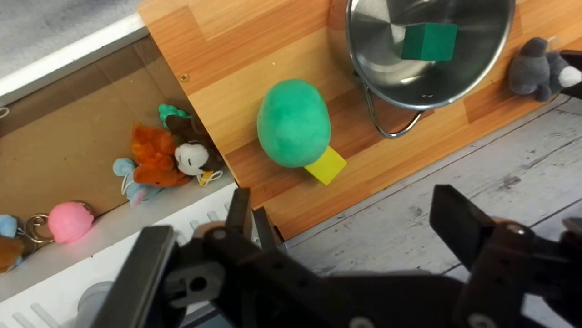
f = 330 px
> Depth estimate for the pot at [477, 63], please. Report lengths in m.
0.254 meters
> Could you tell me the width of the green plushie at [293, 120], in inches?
2.2 inches
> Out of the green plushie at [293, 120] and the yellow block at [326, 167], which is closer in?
The green plushie
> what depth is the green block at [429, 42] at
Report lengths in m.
0.259 meters
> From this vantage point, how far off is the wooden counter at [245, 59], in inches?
10.8 inches
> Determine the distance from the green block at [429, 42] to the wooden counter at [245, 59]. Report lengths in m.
0.146 meters
